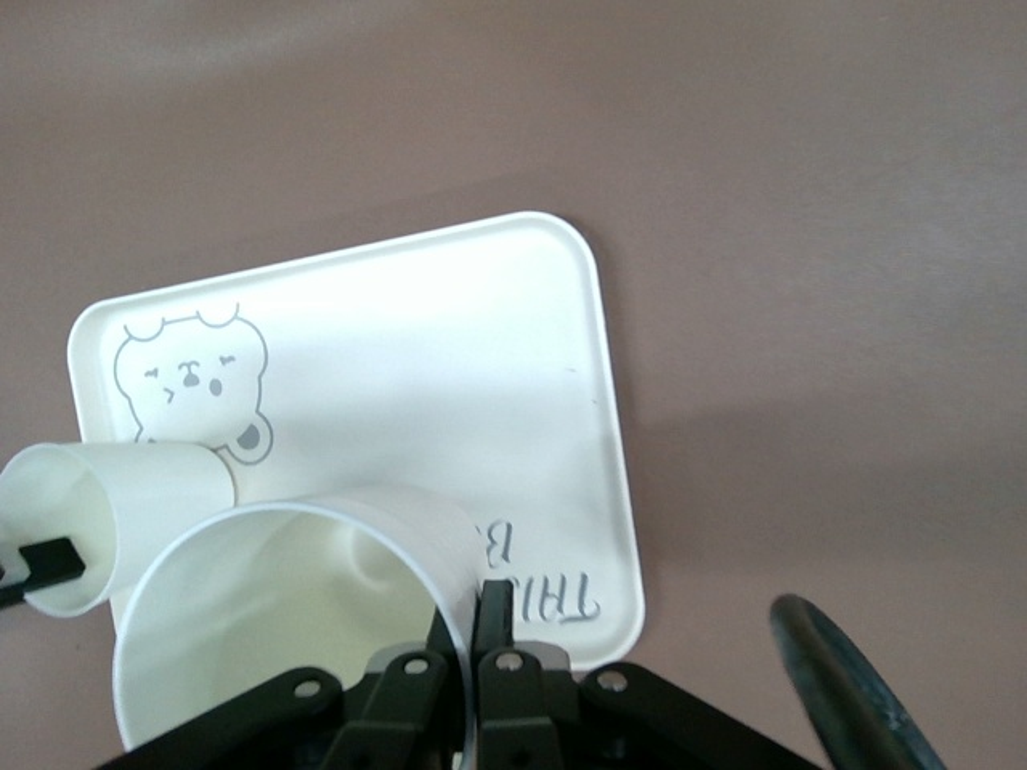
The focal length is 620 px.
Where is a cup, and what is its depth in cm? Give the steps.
Pixel: (122, 501)
Opposite edges: (117, 443), (117, 591)
Size in the image = 591 - 443 = 148 px
True size ≈ 6.9 cm
Distance from the camera = focal length · true size / size in the image = 620 · 6.9 / 148 = 28.9 cm
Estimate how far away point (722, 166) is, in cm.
28.2
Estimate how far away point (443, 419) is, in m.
0.317
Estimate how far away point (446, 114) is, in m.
0.309
